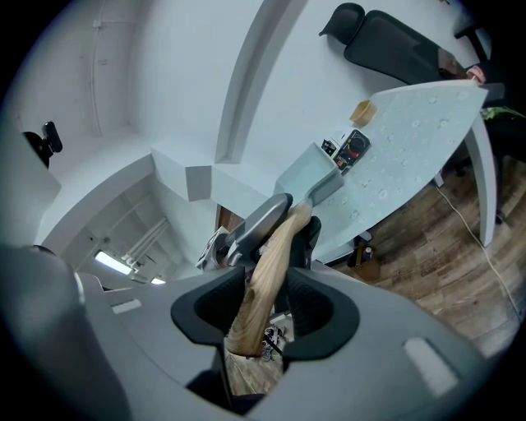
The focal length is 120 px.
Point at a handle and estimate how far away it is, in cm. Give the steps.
Location: (268, 272)
Edges: (253, 271), (283, 282)
Size in pixels = sqrt((283 - 253)^2 + (282 - 271)^2) = 32 px
True size: about 2.2 cm
Depth = focal length * true size / size in pixels = 120 * 2.2 / 32 = 8.2 cm
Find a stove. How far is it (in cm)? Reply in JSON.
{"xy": [349, 150], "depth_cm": 32.3}
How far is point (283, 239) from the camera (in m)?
0.104
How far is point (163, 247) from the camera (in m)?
3.049
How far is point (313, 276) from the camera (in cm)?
6.6
